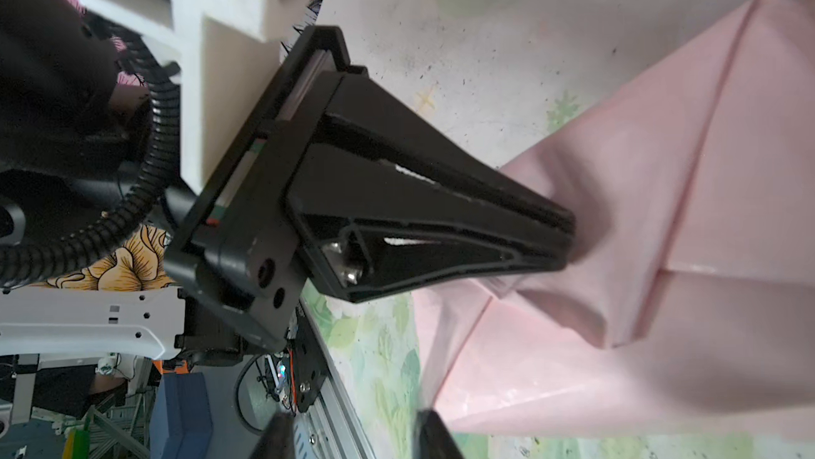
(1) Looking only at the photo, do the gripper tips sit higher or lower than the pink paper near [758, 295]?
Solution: Lower
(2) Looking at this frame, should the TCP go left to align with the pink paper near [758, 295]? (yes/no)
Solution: No
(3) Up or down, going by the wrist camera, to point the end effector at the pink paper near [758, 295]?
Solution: Up
